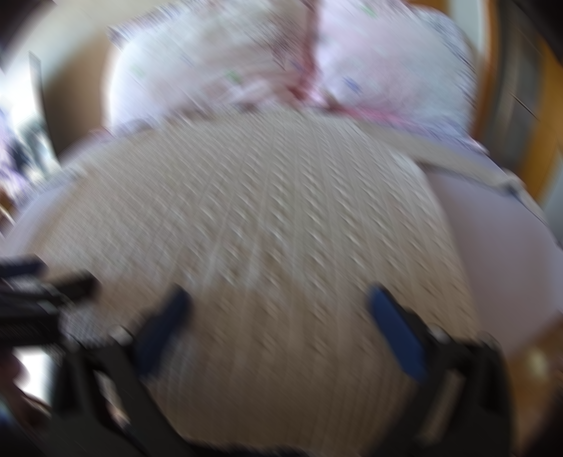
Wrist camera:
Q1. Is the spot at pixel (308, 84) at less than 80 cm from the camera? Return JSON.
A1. {"result": true}

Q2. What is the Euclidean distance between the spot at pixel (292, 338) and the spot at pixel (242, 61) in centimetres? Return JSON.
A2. {"result_cm": 45.8}

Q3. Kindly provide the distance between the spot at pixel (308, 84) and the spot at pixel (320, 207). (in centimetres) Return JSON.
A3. {"result_cm": 37.3}

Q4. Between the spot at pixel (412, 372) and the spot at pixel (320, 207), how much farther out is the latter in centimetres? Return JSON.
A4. {"result_cm": 11.4}

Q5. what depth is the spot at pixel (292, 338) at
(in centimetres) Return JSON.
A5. {"result_cm": 9.8}

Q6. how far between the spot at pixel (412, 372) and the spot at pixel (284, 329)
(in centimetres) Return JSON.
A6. {"result_cm": 6.6}

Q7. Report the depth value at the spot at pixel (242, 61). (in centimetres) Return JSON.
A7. {"result_cm": 32.7}

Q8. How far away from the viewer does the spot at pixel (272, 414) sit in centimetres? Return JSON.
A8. {"result_cm": 7.1}

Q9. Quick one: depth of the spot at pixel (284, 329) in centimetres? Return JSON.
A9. {"result_cm": 10.2}

